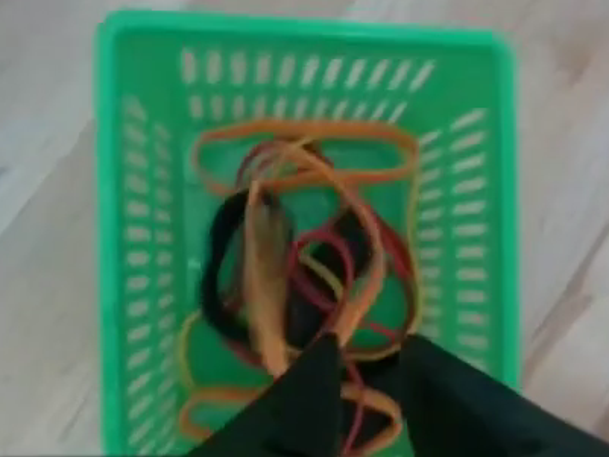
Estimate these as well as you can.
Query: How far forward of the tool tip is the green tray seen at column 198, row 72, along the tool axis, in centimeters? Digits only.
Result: 5.7
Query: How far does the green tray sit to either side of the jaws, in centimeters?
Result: left: 4.8
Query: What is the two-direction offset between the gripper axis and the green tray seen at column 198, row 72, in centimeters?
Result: left: 4.8 and up: 5.9
